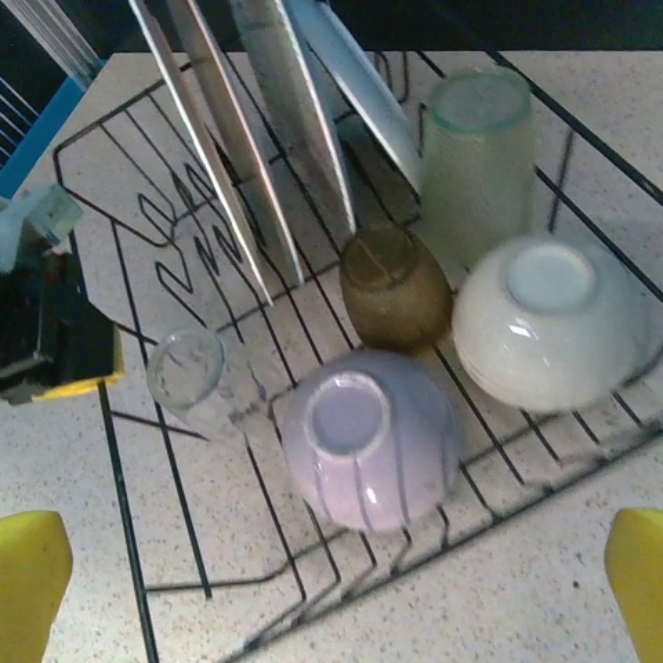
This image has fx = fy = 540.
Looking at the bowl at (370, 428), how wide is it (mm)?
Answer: 100 mm.
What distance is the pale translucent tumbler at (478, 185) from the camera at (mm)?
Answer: 323 mm.
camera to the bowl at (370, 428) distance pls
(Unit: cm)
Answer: 29.1 cm.
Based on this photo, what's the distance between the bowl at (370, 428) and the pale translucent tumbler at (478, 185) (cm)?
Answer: 15.8 cm.
